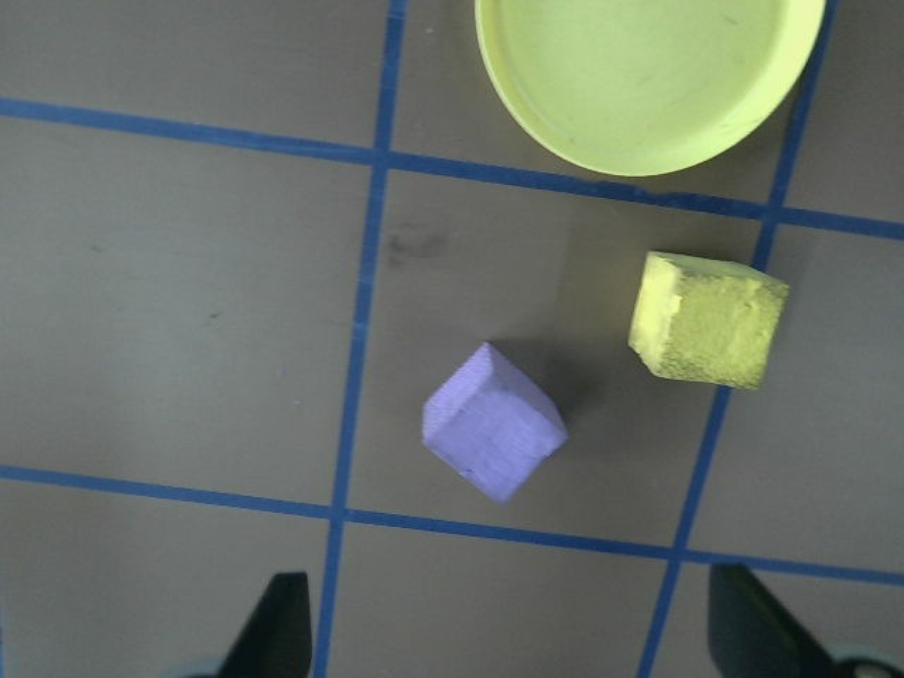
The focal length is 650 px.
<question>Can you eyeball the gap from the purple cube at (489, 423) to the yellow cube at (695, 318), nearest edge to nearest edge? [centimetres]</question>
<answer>5.6</answer>
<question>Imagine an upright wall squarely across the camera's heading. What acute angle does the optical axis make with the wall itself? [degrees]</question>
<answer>16</answer>
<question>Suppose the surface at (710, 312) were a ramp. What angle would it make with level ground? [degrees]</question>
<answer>2</answer>
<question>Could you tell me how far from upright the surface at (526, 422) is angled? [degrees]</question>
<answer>88</answer>
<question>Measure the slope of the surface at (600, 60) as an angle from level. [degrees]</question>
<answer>2</answer>
